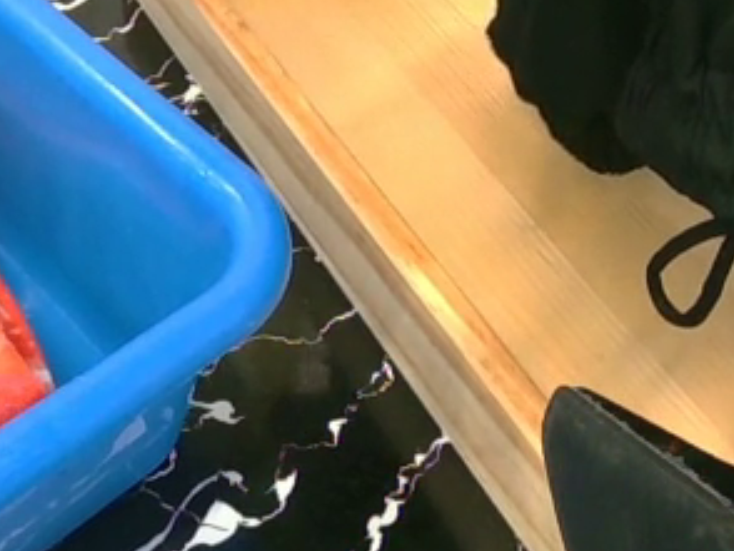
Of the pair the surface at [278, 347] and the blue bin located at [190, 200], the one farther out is the surface at [278, 347].
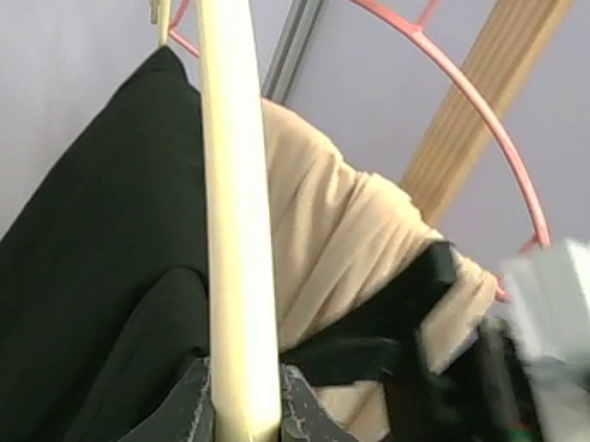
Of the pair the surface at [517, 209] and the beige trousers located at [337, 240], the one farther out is the surface at [517, 209].
